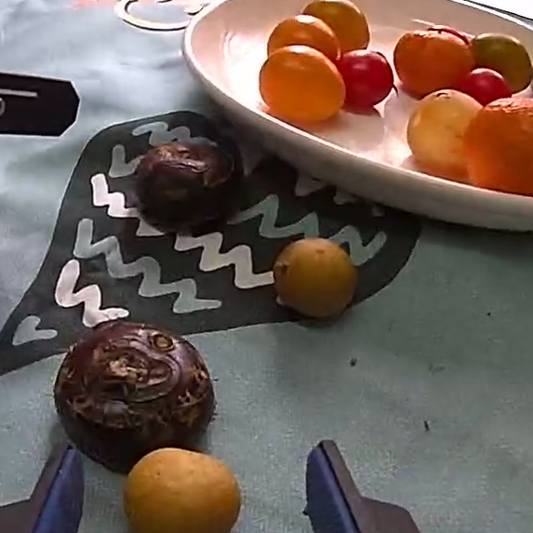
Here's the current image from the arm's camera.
To swap the places of the dark brown fruit @ (135, 387) and the small tan oval fruit @ (315, 278), which way in the image must the small tan oval fruit @ (315, 278) move, left or right?
Answer:
left
Would you be wrong to say the small yellow fruit @ (181, 500) is in neither the centre nor the left of the picture?
Answer:
yes
Scanning the image like a line of Arabic text, which would you come to first, the dark brown fruit @ (135, 387) or the small tan oval fruit @ (315, 278)?
Answer:
the small tan oval fruit
